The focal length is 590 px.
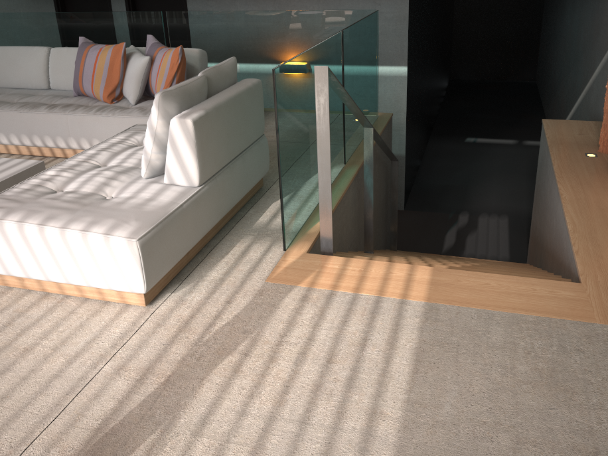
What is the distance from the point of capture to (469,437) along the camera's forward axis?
197cm

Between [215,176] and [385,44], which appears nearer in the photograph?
[215,176]

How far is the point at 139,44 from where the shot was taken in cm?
594

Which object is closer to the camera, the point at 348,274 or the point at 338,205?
the point at 348,274

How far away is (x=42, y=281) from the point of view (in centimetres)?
285

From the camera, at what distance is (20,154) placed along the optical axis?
4836 mm

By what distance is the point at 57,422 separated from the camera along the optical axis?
2.12 m

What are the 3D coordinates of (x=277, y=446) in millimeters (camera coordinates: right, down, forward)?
(-87, 710, 1979)

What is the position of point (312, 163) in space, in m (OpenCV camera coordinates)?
(0.05, -0.39, 3.50)

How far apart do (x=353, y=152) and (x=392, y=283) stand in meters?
1.93

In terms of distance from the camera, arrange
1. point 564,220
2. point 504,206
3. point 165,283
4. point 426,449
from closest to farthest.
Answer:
point 426,449
point 165,283
point 564,220
point 504,206

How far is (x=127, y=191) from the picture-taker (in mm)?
3012

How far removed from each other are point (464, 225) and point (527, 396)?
4743 millimetres

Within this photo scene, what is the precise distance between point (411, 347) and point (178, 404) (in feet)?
3.02

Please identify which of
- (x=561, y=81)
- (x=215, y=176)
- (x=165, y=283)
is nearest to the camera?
(x=165, y=283)

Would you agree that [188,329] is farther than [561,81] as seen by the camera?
No

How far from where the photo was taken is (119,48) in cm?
464

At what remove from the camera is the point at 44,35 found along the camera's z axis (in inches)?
245

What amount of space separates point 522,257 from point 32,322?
478 cm

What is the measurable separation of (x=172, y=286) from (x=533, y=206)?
385 cm

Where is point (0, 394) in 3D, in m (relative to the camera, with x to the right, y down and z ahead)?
(-1.13, 0.62, 2.27)

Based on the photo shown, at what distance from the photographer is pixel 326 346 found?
95.5 inches

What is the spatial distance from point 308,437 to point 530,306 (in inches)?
47.5
